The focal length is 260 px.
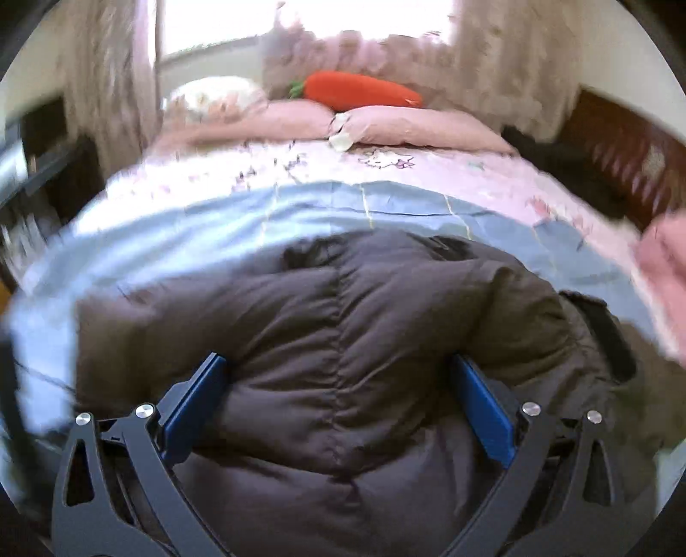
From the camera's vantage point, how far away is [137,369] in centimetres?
10.7

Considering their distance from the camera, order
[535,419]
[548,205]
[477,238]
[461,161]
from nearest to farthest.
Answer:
[535,419] → [477,238] → [548,205] → [461,161]

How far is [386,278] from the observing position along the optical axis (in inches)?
4.85

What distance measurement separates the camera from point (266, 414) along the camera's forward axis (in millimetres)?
98

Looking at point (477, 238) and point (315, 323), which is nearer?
point (315, 323)

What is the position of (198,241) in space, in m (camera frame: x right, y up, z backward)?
(-0.204, 0.056, -0.342)

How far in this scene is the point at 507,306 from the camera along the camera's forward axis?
0.107 m

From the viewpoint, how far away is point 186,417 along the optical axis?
7.0 centimetres

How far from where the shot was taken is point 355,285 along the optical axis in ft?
0.411

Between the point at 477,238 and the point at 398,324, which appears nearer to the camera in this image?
the point at 398,324

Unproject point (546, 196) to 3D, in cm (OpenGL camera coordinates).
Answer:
(59.5, 24.0, -56.0)

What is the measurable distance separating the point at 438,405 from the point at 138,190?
0.760 metres

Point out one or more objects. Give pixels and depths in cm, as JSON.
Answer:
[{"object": "jacket", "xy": [326, 334], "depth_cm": 11.4}]

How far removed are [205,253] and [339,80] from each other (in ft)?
2.922

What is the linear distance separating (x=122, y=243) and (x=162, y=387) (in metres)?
0.365

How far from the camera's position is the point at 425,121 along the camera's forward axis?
70.8 cm

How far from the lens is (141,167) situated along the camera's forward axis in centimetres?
64.6

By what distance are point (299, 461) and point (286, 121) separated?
2.836 feet
